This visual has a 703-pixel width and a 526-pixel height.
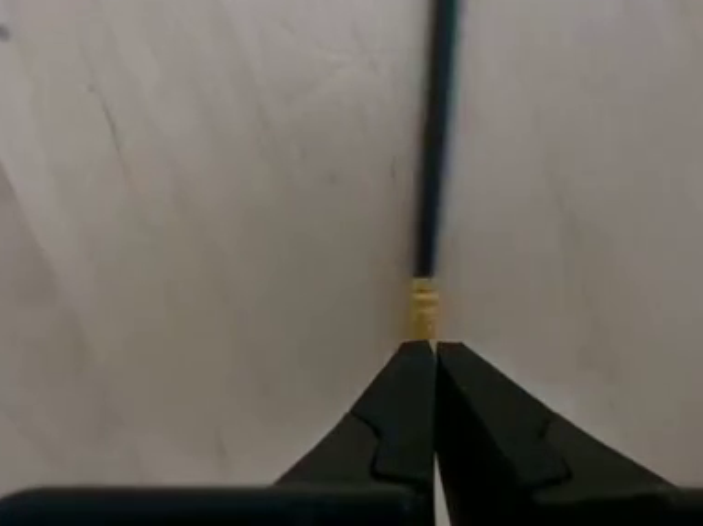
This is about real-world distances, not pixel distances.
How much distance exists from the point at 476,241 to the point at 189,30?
0.07m

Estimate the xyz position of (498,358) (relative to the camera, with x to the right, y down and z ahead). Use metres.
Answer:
(0.031, 0.020, 0.124)

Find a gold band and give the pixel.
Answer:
[419, 308]

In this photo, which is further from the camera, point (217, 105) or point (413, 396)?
point (217, 105)

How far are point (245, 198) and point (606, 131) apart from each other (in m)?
0.07

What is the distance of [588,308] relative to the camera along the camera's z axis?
12.3 cm

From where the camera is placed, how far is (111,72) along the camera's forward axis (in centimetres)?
11.0

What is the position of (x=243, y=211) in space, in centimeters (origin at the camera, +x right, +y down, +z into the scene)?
(-2.1, -1.0, 11.6)

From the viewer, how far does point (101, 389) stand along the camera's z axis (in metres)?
0.12

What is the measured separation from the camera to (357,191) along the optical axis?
11.6 cm

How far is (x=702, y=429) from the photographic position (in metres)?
0.13

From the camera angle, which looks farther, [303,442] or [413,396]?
[303,442]

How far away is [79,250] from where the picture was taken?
0.379 ft

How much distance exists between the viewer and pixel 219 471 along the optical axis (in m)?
0.12

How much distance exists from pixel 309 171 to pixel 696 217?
3.15 inches

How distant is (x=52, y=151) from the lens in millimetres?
112

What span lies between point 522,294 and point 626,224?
0.03 metres
